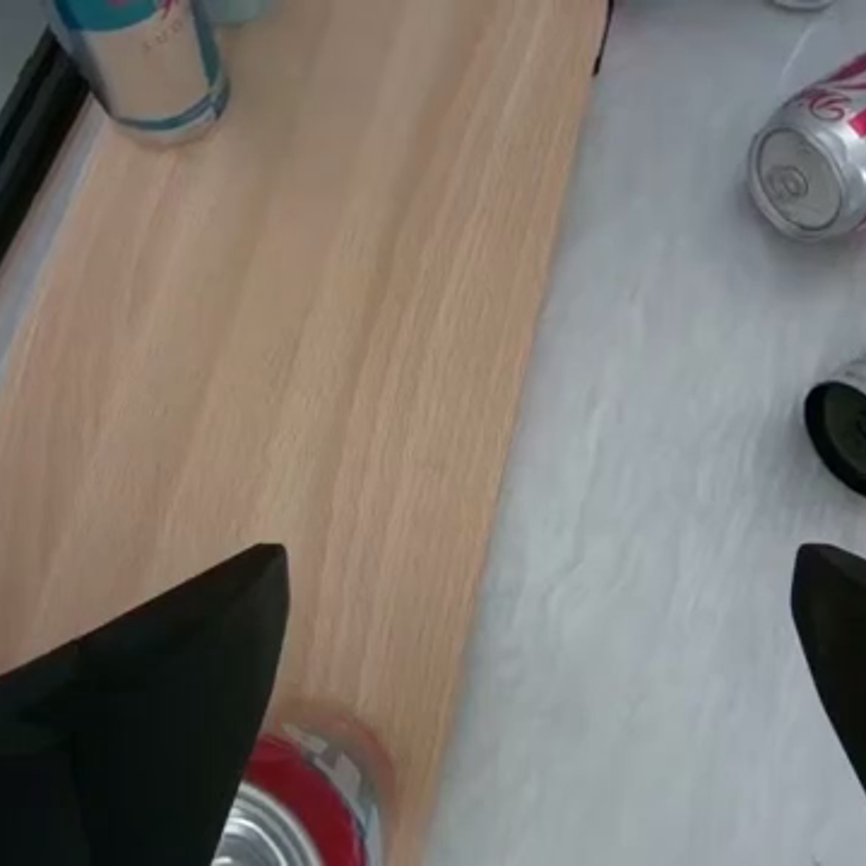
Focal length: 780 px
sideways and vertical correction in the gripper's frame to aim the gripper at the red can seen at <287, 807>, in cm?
The gripper should go 4.2 centimetres to the left and 5.7 centimetres down.
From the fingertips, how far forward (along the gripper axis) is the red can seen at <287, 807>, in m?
Still 0.015 metres.
